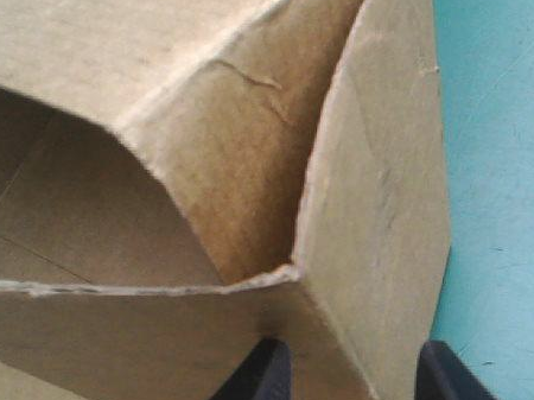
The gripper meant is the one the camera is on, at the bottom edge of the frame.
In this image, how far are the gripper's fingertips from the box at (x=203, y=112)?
0.062 metres
